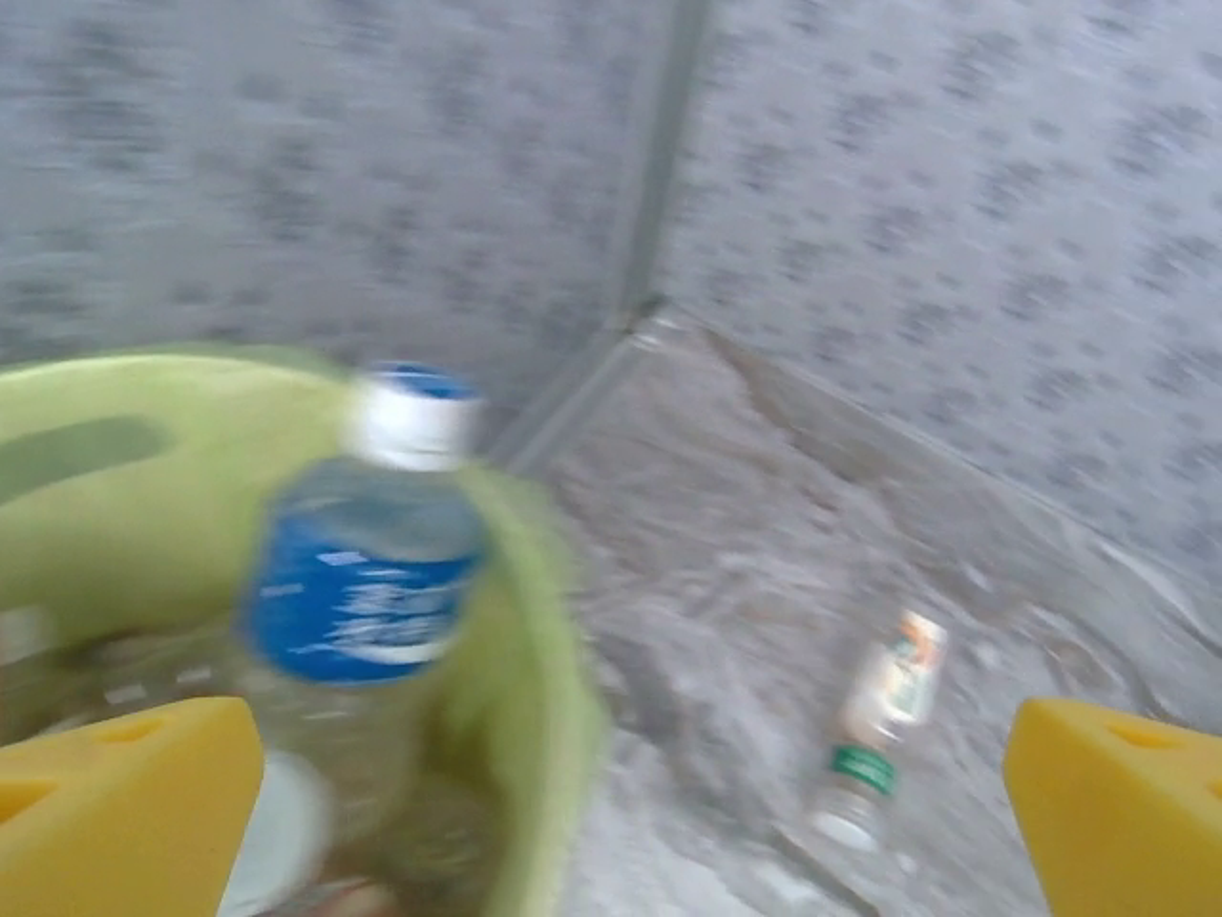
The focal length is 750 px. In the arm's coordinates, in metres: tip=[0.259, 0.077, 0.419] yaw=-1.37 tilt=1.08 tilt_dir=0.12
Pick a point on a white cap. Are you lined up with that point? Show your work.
White cap: pixel (417, 411)
Spot straight below the gripper: (571, 863)
Gap right in the image ≈ -0.050 m
Gap up in the image ≈ 0.109 m
Image right, in the arm's axes = (cos(yaw), sin(yaw)) = (cos(-1.37), sin(-1.37)) = (0.199, -0.980)
Image up, in the arm's axes = (-sin(yaw), cos(yaw)) = (0.980, 0.199)
Move = gap right × image right + gap up × image up = -0.050 × (0.199, -0.980) + 0.109 × (0.980, 0.199) = (0.097, 0.071) m
Goal = tip + move = (0.259, 0.077) + (0.097, 0.071) = (0.356, 0.148) m
Distance to move = √(0.097² + 0.071²) = 0.120 m
Lined up (within 0.02 m)? 0.120 ≥ 0.02, so no
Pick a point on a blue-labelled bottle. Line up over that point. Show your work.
Blue-labelled bottle: pixel (375, 535)
Spot straight below the gripper: (571, 863)
Gap right in the image ≈ -0.059 m
Gap up in the image ≈ 0.078 m
Image right, in the arm's axes = (cos(yaw), sin(yaw)) = (cos(-1.37), sin(-1.37)) = (0.199, -0.980)
Image up, in the arm's axes = (-sin(yaw), cos(yaw)) = (0.980, 0.199)
Move = gap right × image right + gap up × image up = -0.059 × (0.199, -0.980) + 0.078 × (0.980, 0.199) = (0.065, 0.073) m
Goal = tip + move = (0.259, 0.077) + (0.065, 0.073) = (0.324, 0.150) m
Distance to move = √(0.065² + 0.073²) = 0.098 m
Lined up to begin with (within 0.02 m)? 0.098 ≥ 0.02, so no
